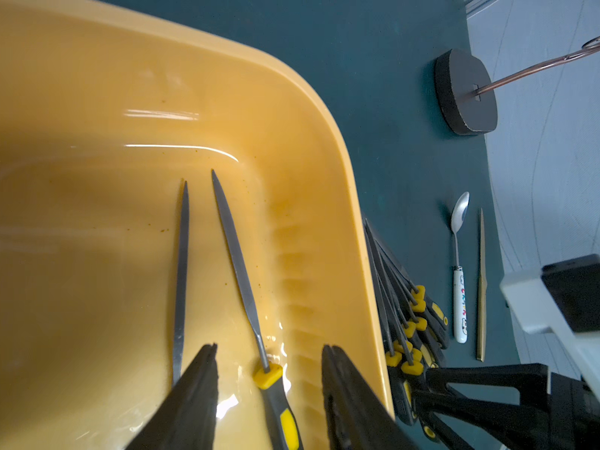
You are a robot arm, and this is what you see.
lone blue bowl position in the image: not in view
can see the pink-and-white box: no
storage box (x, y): [305, 128]
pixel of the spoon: [460, 308]
